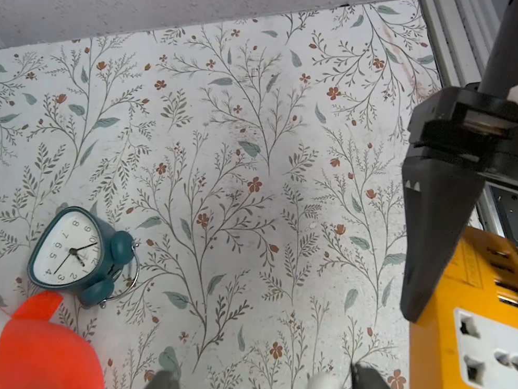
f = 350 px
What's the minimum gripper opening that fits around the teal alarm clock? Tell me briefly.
roughly 9.3 centimetres
